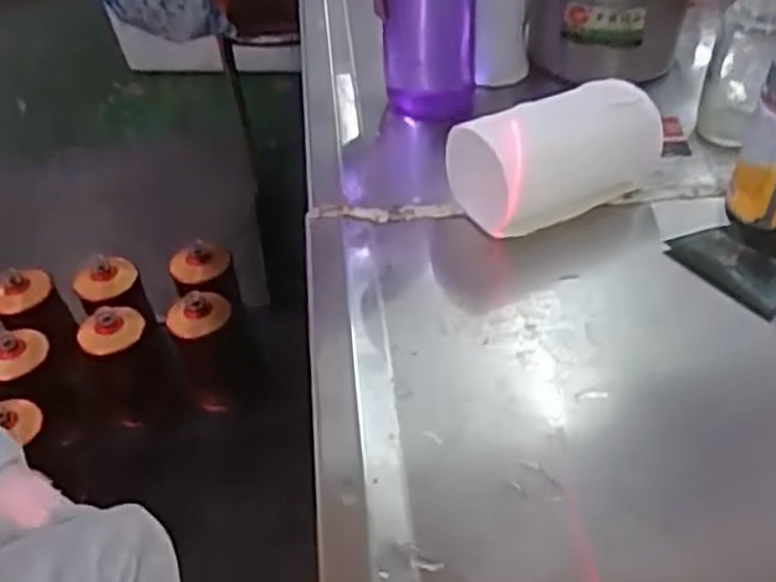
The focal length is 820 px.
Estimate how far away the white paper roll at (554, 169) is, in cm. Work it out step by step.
Opposite edges: (451, 193), (662, 121)
Physical size ≈ 14.9 cm
Size in the image = sqrt((662 - 451)^2 + (193 - 121)^2) = 223 px
Distance from the camera = focal length * physical size / size in the image = 820 * 14.9 / 223 = 54.8 cm
